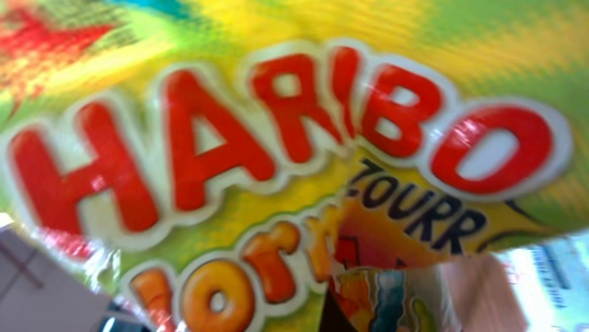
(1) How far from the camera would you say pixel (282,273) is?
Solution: approximately 5.8 cm
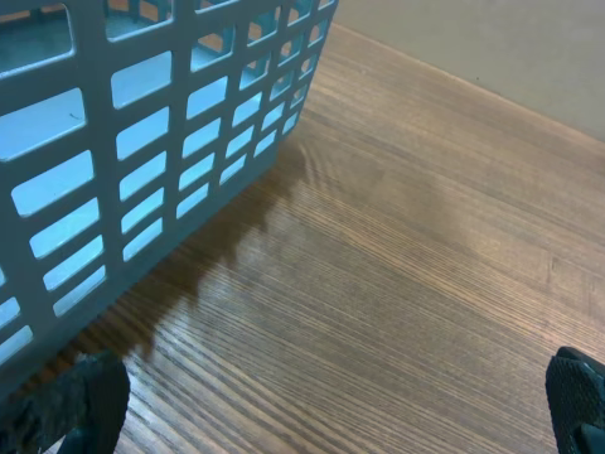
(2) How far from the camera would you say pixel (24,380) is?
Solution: approximately 19.9 cm
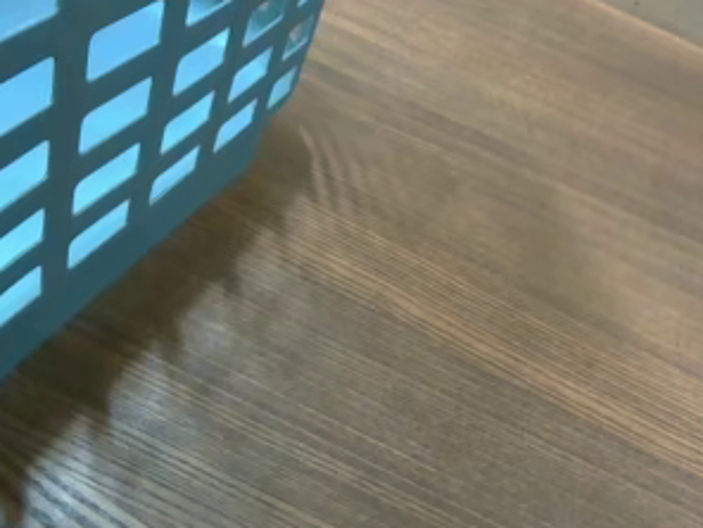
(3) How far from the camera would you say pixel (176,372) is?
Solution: approximately 26.7 cm
